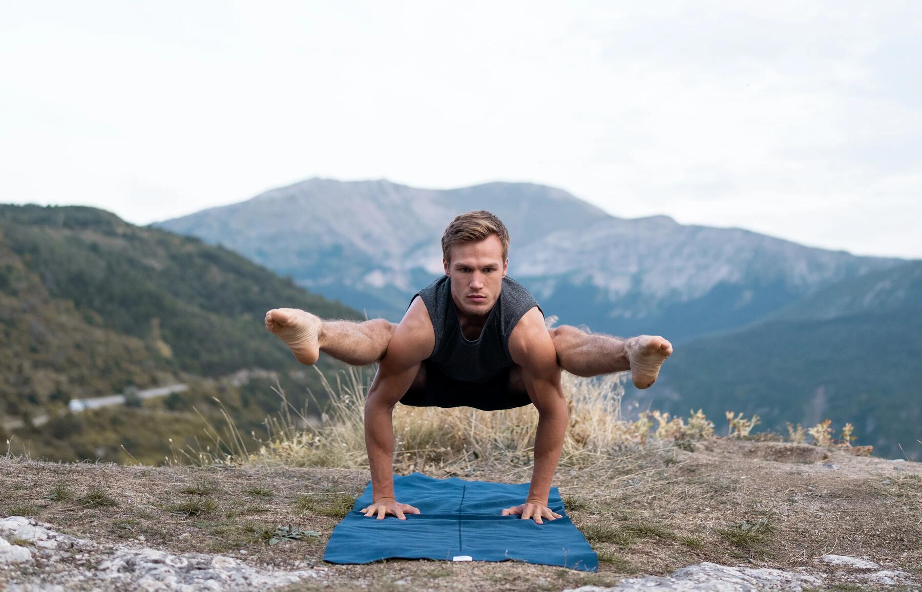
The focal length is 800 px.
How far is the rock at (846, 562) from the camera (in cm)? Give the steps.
Edges: (821, 557), (879, 566)
Physical size ≈ 27.4 cm
Size in pixels = √((879 - 821)² + (566 - 557)²) = 59 px
Depth = focal length × physical size / size in pixels = 800 × 27.4 / 59 = 371.5 cm
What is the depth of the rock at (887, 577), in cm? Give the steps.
Edges: (862, 576), (906, 577)
Physical size ≈ 18.7 cm
Size in pixels = √((906 - 862)² + (577 - 576)²) = 44 px
Depth = focal length × physical size / size in pixels = 800 × 18.7 / 44 = 340.0 cm
